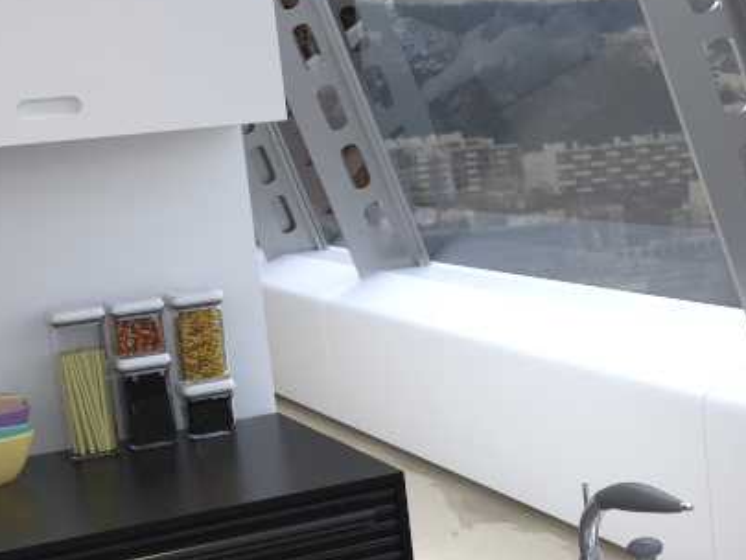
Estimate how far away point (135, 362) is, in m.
3.459
